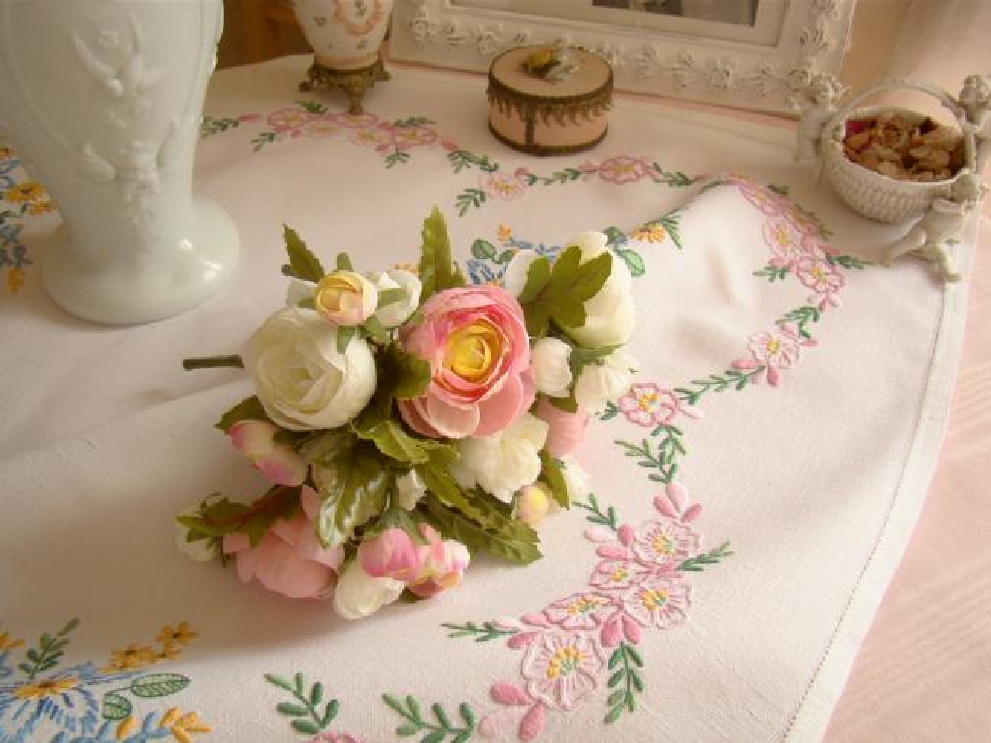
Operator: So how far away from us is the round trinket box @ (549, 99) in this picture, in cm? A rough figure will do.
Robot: roughly 96 cm
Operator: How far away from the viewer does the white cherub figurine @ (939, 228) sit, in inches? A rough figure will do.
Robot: roughly 36 in
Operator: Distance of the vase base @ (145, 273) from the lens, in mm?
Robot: roughly 860 mm
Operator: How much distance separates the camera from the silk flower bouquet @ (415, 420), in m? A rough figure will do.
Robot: roughly 0.66 m
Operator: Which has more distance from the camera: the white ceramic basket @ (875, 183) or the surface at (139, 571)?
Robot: the white ceramic basket @ (875, 183)
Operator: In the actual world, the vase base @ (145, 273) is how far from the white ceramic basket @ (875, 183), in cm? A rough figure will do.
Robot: roughly 47 cm
